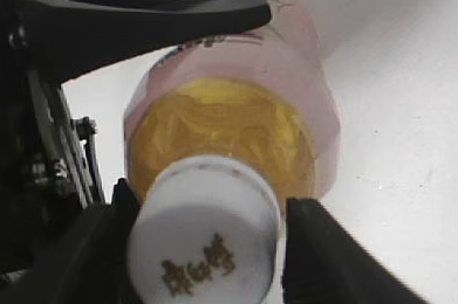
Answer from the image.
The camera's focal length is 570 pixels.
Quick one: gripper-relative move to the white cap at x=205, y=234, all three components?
1 mm right, 7 mm up, 6 mm back
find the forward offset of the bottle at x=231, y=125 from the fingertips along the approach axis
39 mm
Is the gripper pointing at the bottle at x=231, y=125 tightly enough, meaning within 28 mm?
yes
